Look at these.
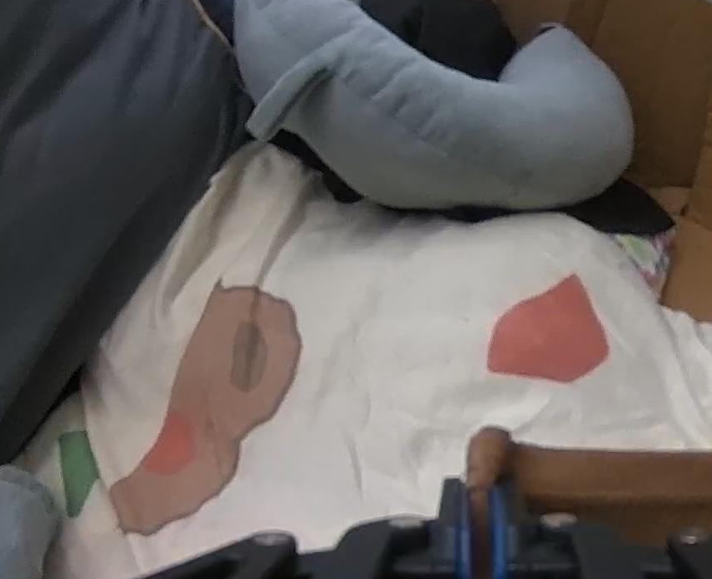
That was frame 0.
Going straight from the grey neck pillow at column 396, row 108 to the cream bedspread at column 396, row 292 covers 10.1cm.
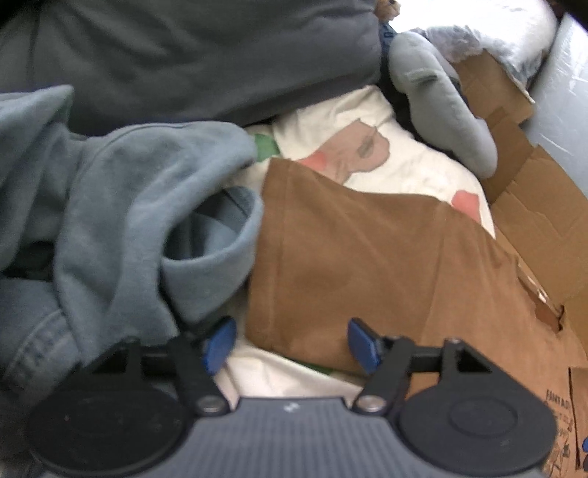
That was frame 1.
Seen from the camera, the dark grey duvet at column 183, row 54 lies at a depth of 18.8cm.
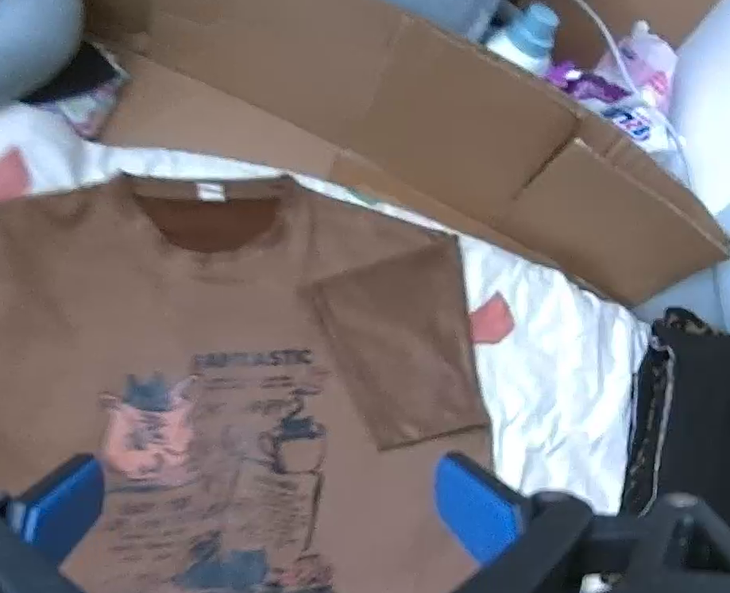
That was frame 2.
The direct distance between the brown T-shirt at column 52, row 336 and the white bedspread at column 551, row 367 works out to 53.8cm.
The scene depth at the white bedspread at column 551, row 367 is 65.7cm.
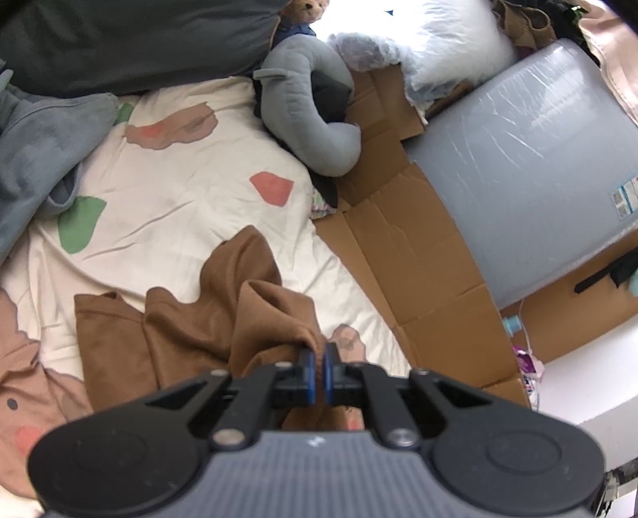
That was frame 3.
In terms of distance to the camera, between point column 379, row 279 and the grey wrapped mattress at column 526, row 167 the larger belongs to point column 379, row 279.
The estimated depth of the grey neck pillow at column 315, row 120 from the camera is 43.7cm.
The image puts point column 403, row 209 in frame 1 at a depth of 26.3cm.
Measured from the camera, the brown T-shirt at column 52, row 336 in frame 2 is 49.4cm away.
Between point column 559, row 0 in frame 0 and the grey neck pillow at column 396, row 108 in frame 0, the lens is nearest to the grey neck pillow at column 396, row 108 in frame 0.
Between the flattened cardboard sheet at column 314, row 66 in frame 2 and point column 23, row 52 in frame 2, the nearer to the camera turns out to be point column 23, row 52 in frame 2.
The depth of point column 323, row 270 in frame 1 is 19.2cm.
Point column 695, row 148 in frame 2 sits 70.9cm from the camera.
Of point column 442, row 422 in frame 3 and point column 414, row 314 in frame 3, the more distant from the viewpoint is point column 414, row 314 in frame 3.
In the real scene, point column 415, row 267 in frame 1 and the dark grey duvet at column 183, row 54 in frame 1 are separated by 29.5cm, point to point.
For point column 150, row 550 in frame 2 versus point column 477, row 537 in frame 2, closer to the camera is point column 477, row 537 in frame 2.
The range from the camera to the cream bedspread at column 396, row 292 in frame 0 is 33.5cm.
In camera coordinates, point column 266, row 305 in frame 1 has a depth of 15.8cm.
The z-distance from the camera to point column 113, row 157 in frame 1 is 12.3cm.
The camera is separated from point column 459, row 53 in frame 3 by 40.8cm.
